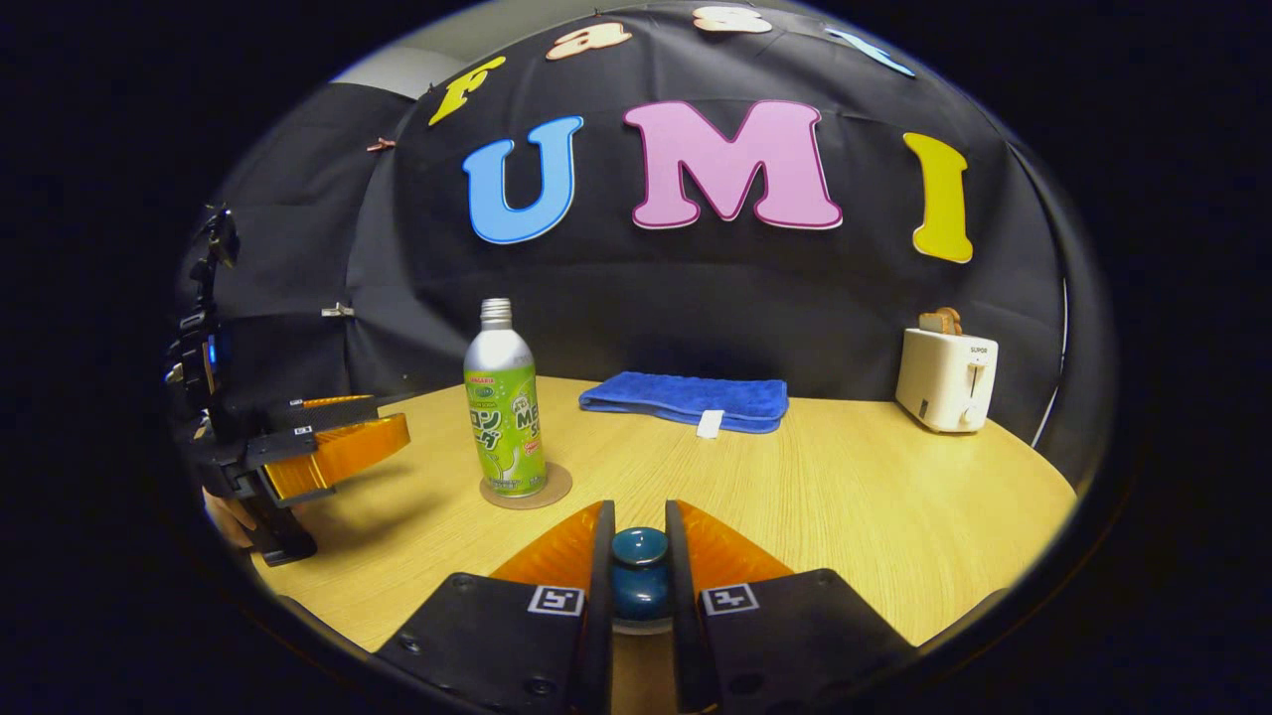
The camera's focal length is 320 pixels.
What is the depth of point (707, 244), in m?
0.54
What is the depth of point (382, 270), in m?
0.66
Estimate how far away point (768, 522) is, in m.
0.23
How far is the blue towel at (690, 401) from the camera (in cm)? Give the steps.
True size ≈ 37.5 cm
Edge pixels: (580, 395), (786, 407)
Size in pixels = √((786 - 580)² + (407 - 395)²) = 206 px
Distance from the camera = focal length · true size / size in pixels = 320 · 37.5 / 206 = 58.3 cm
